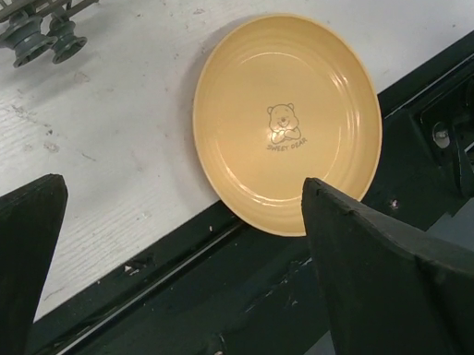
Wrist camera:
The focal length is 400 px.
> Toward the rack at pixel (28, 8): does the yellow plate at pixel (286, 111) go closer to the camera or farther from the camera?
closer
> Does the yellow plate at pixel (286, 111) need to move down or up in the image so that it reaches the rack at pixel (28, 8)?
up
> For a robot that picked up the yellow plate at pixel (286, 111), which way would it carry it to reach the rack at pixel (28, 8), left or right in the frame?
left
